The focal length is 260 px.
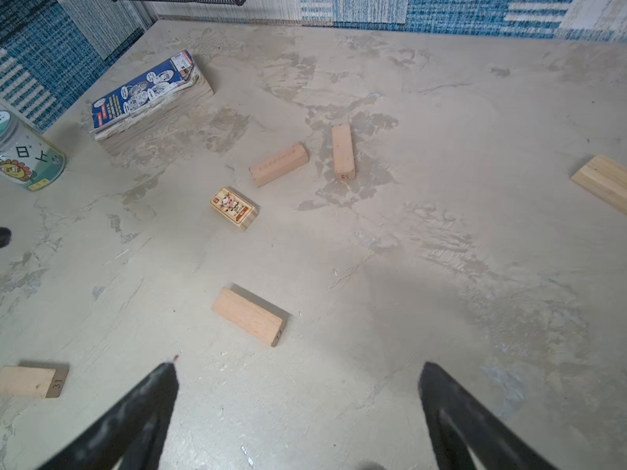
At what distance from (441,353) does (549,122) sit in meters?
0.28

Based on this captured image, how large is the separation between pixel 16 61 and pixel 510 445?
83.2 cm

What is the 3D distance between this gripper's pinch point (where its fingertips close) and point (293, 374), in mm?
165

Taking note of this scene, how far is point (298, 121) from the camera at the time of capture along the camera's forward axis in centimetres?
38.3

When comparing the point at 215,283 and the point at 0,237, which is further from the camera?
the point at 215,283

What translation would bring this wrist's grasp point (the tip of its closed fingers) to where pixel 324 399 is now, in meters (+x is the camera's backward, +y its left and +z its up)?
(-0.137, -0.015, -0.084)

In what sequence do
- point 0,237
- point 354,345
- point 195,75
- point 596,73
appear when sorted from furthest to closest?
point 195,75 > point 596,73 > point 354,345 > point 0,237

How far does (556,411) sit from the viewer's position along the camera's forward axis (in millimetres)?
208

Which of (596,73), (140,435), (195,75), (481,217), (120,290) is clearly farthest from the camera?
(195,75)

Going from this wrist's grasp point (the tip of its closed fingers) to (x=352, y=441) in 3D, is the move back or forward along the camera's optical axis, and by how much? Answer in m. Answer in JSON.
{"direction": "forward", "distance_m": 0.122}

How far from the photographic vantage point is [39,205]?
0.40 meters

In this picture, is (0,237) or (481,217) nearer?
(0,237)

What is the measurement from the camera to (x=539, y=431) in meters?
0.20

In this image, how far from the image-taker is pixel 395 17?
0.45 m

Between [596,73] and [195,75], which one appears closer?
[596,73]

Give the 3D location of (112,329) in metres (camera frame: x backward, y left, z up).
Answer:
(-0.289, 0.228, -0.101)

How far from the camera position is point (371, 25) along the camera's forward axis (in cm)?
47.7

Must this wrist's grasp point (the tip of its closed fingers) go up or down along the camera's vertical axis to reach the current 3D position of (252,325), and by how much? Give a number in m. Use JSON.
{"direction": "down", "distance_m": 0.032}

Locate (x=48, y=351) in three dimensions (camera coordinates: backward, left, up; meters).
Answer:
(-0.289, 0.307, -0.126)

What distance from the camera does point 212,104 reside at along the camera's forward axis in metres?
0.43

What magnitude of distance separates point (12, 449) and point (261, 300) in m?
0.28

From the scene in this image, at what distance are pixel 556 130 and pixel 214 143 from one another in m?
0.43

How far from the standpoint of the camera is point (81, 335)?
0.958 feet

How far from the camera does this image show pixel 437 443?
0.287 ft

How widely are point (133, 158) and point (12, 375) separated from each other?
0.971 ft

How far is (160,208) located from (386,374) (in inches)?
13.14

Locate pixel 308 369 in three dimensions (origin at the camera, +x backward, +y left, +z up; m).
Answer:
(-0.243, 0.005, -0.115)
